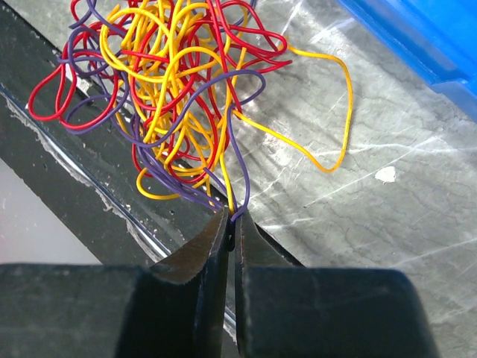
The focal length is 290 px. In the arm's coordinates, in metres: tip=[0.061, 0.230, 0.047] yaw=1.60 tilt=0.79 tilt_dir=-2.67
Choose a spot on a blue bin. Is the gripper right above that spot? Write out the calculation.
Blue bin: pixel (431, 33)
Going straight down, the gripper lands at: (260, 197)
Error right in the image ≈ 0.078 m
Error up in the image ≈ 0.074 m
Image right, in the arm's axes = (cos(yaw), sin(yaw)) = (cos(1.60), sin(1.60)) = (-0.029, 1.000)
Image up, in the arm's axes = (-sin(yaw), cos(yaw)) = (-1.000, -0.029)
Move = error right * image right + error up * image up = 0.078 * (-0.029, 1.000) + 0.074 * (-1.000, -0.029) = (-0.076, 0.076) m
Target = tip + move = (0.061, 0.230) + (-0.076, 0.076) = (-0.015, 0.306) m
Distance to move = sqrt((-0.076)^2 + 0.076^2) = 0.107 m
Lined up (within 0.02 m)? 0.107 >= 0.02, so no
